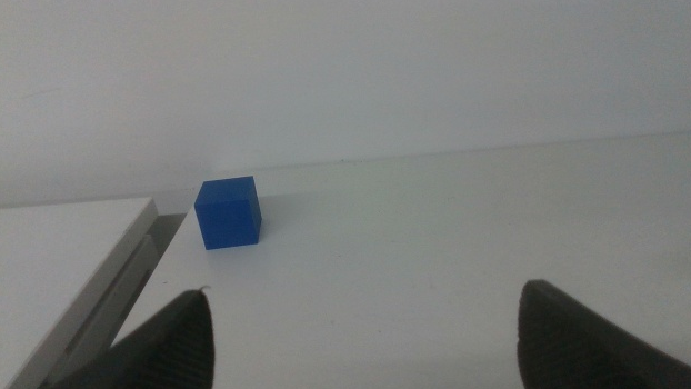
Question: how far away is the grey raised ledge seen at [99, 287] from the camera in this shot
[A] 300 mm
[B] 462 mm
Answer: B

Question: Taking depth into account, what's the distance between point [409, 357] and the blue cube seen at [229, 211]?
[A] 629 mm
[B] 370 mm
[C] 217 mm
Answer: C

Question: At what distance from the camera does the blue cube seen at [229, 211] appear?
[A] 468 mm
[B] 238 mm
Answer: A

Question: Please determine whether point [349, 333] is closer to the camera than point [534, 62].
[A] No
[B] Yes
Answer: B

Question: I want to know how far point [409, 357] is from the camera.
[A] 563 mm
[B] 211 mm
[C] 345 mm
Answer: C

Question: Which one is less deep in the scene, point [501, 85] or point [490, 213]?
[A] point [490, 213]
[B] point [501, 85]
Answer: A

